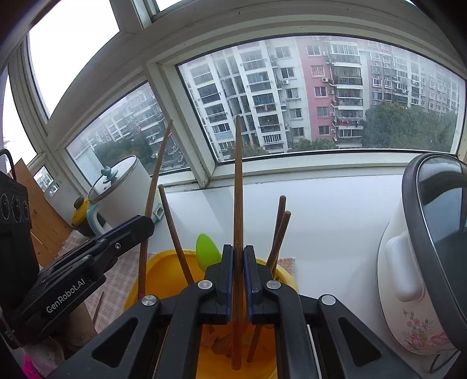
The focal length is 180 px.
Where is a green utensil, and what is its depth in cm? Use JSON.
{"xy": [208, 254], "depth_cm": 13.6}
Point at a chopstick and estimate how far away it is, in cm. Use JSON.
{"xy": [141, 287], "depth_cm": 13.0}
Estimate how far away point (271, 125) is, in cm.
37.8
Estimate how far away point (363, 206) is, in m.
0.284
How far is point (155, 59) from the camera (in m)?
0.241
